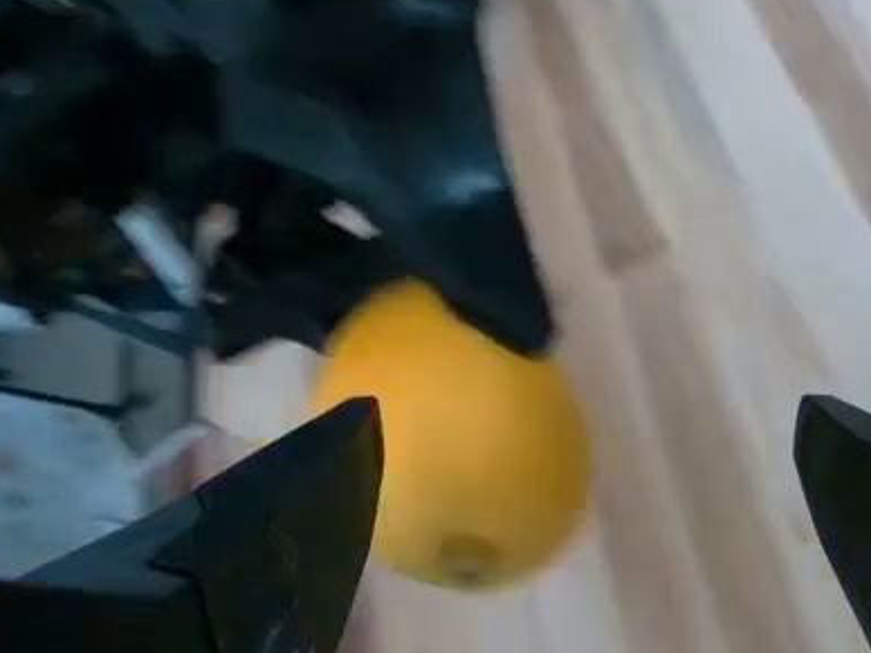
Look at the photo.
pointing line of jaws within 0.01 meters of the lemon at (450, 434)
nope
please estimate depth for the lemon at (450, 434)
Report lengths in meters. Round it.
around 0.13 meters
